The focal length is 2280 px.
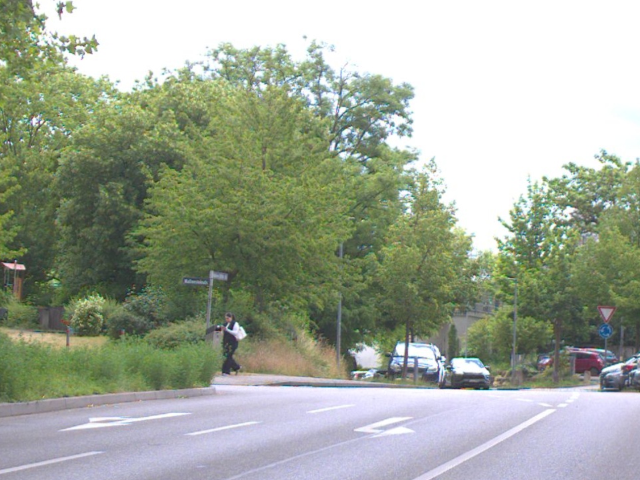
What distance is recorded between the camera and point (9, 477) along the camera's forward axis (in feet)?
54.2

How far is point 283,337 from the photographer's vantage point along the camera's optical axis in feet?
225

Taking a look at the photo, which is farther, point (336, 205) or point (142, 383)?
point (336, 205)

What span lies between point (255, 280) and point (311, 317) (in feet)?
39.9

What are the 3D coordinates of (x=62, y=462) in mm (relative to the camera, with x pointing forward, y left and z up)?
(18158, 2050, -1757)

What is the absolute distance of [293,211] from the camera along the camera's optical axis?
66.9 meters

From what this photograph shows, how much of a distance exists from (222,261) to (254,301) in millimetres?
4326

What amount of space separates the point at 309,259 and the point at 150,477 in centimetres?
5020

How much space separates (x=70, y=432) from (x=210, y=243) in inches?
1667

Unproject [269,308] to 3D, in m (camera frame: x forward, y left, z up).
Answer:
(68.85, 1.52, -2.06)

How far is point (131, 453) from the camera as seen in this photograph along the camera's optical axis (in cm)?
1932

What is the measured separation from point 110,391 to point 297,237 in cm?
3705

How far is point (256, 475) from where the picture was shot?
1708 cm

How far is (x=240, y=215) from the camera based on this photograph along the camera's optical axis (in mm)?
65900

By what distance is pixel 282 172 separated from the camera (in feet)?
218

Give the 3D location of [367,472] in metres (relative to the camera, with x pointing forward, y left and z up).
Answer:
(17.69, -0.37, -1.79)

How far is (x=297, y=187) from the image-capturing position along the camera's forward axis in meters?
67.1

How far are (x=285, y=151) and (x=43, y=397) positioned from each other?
47758 mm

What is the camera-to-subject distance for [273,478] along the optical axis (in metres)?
16.8
